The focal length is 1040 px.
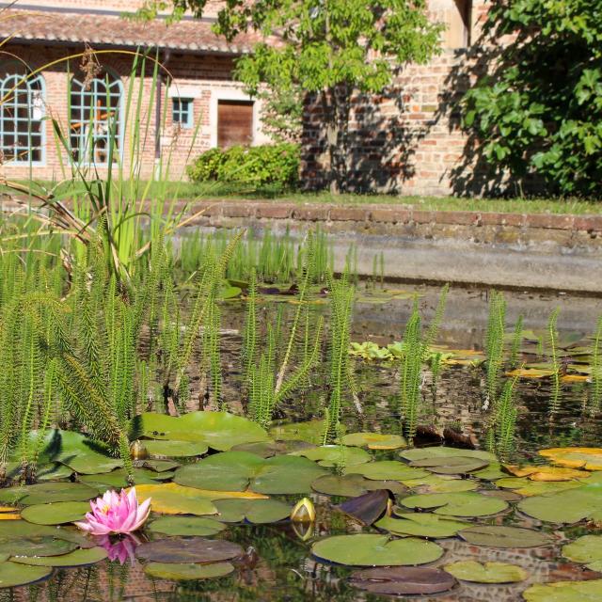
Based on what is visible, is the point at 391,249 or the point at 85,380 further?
the point at 391,249

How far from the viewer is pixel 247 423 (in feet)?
10.6

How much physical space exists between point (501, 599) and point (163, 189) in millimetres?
3199

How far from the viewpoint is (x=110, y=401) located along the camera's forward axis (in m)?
2.99

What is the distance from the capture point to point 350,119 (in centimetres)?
1491

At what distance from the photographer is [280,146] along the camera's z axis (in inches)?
874

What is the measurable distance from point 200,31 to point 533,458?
2261cm

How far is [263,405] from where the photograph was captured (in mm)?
3277

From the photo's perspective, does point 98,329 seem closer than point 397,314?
Yes

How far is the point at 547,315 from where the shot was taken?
20.8ft

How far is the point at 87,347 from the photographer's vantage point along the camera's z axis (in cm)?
313

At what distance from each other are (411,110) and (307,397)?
10.7 meters

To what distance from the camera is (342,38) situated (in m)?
12.3

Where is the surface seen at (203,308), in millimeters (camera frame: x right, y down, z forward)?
(-348, 25, 3709)

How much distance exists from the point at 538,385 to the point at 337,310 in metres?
1.19

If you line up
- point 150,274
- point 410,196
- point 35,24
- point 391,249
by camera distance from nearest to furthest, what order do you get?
point 150,274, point 391,249, point 410,196, point 35,24

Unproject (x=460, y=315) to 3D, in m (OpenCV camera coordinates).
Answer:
(0.97, 0.09, 6.34)

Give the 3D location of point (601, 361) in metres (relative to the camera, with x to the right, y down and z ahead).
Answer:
(1.31, 0.26, 4.52)

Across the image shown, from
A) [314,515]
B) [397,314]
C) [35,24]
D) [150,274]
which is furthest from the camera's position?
[35,24]

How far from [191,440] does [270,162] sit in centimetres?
1906

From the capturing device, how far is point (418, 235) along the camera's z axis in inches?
327

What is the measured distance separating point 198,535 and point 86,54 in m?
2.10

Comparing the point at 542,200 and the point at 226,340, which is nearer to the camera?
the point at 226,340
